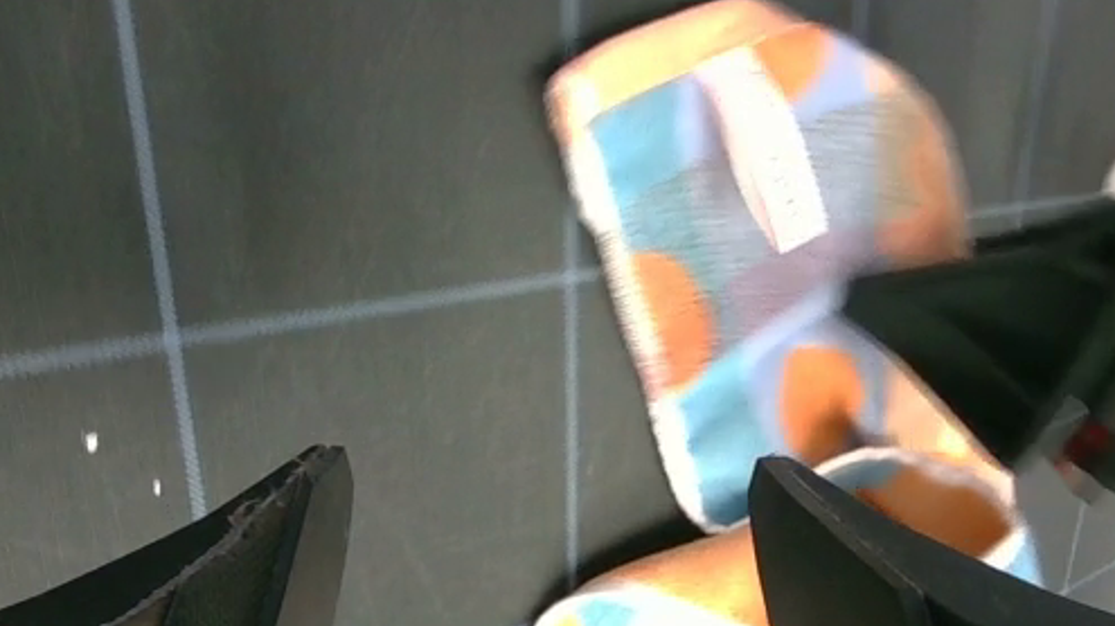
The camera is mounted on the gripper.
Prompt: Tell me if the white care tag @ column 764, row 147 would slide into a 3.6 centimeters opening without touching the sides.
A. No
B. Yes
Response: B

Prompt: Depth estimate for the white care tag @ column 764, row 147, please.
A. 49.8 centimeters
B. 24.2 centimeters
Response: B

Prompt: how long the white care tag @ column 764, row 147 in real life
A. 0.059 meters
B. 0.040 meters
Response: A

